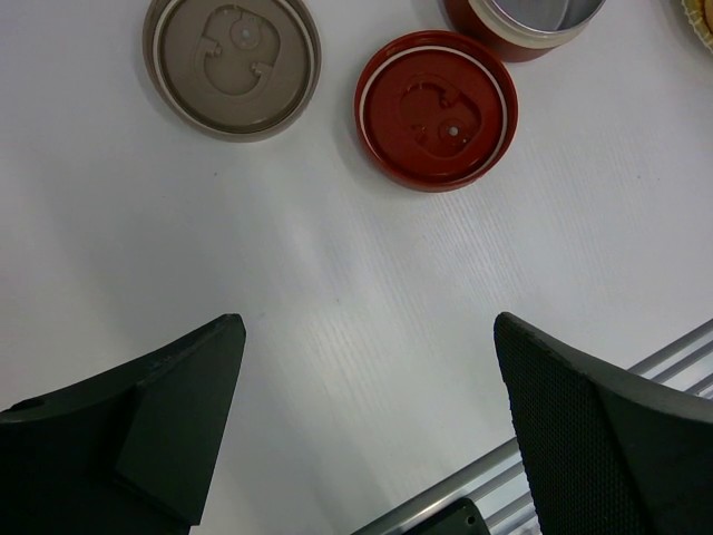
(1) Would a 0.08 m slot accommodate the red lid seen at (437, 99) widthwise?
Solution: no
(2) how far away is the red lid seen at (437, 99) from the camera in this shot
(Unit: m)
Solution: I'd say 0.322 m.
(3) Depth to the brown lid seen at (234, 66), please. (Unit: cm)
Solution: Estimated at 30.1 cm.
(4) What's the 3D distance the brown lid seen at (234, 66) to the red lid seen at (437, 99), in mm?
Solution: I'd say 147 mm.
